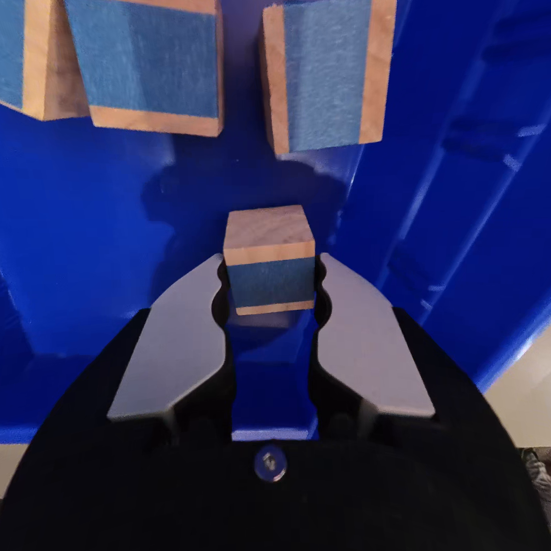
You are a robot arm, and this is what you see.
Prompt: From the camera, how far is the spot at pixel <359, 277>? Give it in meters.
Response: 0.109 m

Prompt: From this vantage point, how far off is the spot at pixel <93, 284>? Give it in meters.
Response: 0.162 m

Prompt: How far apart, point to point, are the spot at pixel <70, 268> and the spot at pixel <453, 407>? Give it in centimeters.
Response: 18.5 cm

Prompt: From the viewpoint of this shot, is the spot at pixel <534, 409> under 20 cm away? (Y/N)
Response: N

